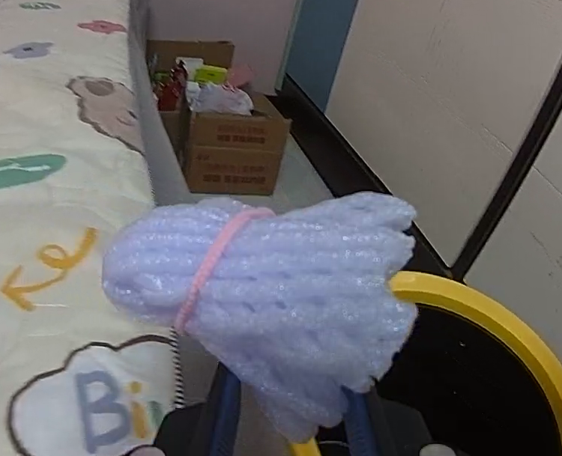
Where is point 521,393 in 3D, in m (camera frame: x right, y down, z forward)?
(0.228, 0.154, 0.374)

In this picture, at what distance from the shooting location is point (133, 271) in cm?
10.3

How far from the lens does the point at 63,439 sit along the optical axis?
0.190 meters

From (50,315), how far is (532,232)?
2.723 feet

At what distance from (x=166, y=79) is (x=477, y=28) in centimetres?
104.7

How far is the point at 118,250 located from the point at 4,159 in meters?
0.334

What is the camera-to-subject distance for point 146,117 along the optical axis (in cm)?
51.1

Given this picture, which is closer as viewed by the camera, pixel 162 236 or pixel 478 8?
pixel 162 236

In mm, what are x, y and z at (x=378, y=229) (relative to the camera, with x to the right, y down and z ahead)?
(23, 0, 109)

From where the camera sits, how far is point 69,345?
237 mm

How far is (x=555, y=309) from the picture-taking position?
747 millimetres

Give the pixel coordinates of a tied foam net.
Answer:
[259, 274]

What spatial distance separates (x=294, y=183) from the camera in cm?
150.8

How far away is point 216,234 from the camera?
0.105 m

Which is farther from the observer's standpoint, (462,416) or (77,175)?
(462,416)

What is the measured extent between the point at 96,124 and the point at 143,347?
271mm

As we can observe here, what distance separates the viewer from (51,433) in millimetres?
190

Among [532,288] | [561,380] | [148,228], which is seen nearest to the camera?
[148,228]
